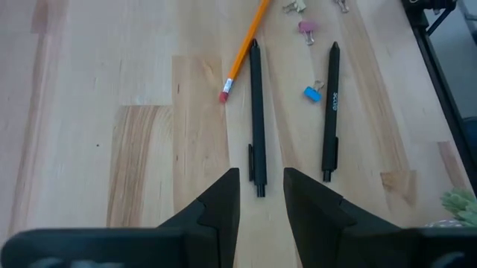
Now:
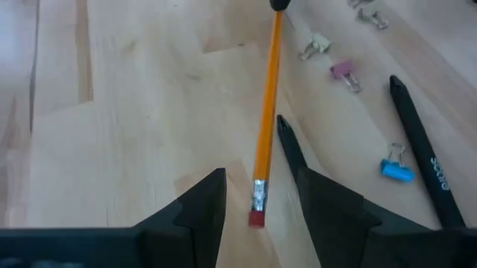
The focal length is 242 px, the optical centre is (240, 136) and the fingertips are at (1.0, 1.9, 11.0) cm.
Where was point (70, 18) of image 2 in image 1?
out of view
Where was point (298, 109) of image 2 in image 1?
[267, 42]
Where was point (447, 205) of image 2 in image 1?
[331, 120]
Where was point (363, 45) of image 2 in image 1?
[326, 17]
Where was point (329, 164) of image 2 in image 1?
[274, 79]
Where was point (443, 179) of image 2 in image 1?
[336, 104]
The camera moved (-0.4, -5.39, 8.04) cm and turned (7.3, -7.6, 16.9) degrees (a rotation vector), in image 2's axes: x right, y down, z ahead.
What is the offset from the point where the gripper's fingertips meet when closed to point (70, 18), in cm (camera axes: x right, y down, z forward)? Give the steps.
Same point in image 1: out of view, so can't triangulate
Depth by eye ≈ 22.0 cm
Right of the camera ≈ -15.7 cm
Down from the camera ≈ -10.8 cm
From the fingertips = (right, down, depth) - fingertips = (-15.7, -10.8, 22.0) - (1.0, 1.9, 11.0) = (-16.7, -12.7, 11.0) cm
If I closed now, would that point be between the fingertips? no
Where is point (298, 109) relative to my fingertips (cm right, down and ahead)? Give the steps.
Same point in image 1: (267, 42)
Lens distortion: small
With the camera's turn undone = (267, 42) rotated by (-7.3, 7.6, -16.9) degrees = (274, 66)
Parallax in y = 66 - 109 = -43 px
Pixels from centre = 66 - 136 = -70 px
Depth = (focal length · move down - pixels from centre · move ahead) / parallax = (242 · (-5.39) - (-70) · 8.04) / (-43) = (-1304.38 - (-562.8)) / (-43) = -741.58 / (-43) = 17.2 cm
Right of the camera = (x - centre x) · depth / focal length = (298 - 240) · 17.2 / 242 = 4.1 cm
Down from the camera = (y - centre y) · depth / focal length = (109 - 136) · 17.2 / 242 = -1.9 cm
From the fingertips = (right, down, depth) - fingertips = (4.1, -1.9, 17.2) - (1.0, 1.9, 11.0) = (3.1, -3.8, 6.2) cm
If I closed now, would that point be between the fingertips? no
